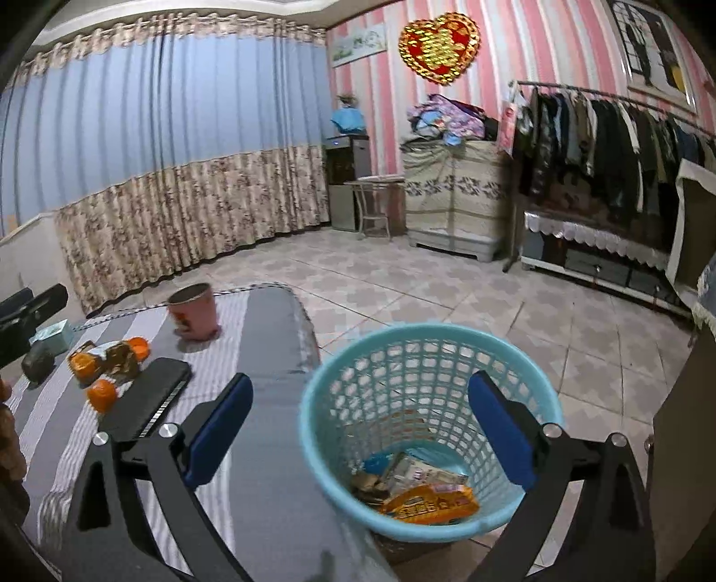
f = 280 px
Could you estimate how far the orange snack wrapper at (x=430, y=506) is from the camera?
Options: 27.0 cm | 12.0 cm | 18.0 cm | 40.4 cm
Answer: 27.0 cm
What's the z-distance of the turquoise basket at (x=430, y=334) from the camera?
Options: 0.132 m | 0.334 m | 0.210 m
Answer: 0.334 m
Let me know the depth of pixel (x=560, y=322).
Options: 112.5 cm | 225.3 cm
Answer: 112.5 cm
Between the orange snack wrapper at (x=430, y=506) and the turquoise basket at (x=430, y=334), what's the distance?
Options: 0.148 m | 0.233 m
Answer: 0.233 m
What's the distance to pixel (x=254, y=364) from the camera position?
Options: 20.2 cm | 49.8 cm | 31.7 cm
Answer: 31.7 cm
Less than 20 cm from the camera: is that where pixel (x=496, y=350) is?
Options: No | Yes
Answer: No
